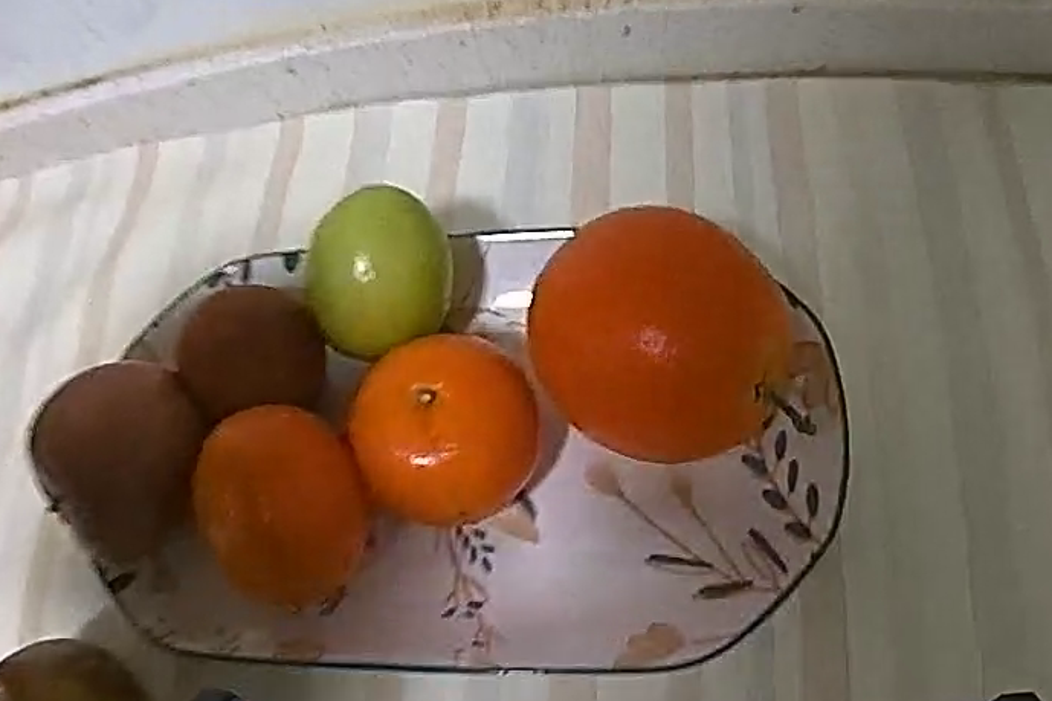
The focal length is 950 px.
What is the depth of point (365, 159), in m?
0.40
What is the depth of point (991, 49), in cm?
37.1
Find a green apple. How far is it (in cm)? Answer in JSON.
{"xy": [376, 261], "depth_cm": 29.7}
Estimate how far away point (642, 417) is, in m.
0.27
